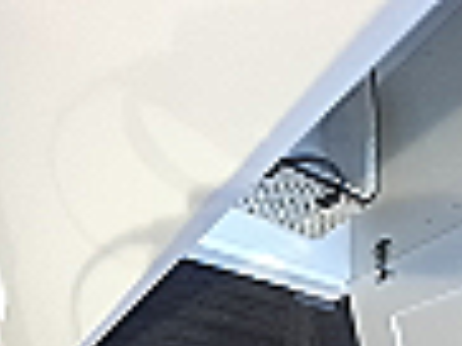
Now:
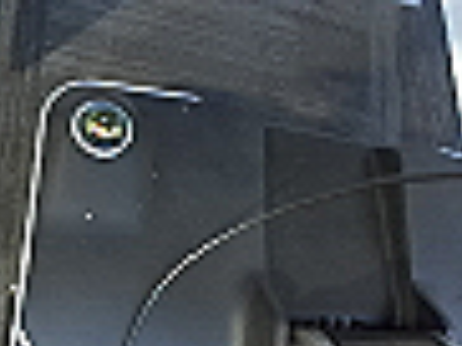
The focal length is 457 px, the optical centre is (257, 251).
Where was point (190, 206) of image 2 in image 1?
out of view
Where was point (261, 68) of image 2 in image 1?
out of view
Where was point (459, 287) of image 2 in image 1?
out of view
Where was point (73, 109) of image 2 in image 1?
out of view
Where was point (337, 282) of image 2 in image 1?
out of view
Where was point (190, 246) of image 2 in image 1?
out of view
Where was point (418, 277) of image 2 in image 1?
out of view
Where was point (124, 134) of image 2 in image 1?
out of view
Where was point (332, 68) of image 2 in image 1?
out of view
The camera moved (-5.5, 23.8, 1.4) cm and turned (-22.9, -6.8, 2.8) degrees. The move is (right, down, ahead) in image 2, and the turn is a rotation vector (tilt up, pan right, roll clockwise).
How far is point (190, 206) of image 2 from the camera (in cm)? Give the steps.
Match in image 1: out of view, so can't triangulate
Estimated depth ≈ 45.1 cm
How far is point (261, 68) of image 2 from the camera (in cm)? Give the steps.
Match in image 1: out of view, so can't triangulate
Estimated depth ≈ 80.8 cm
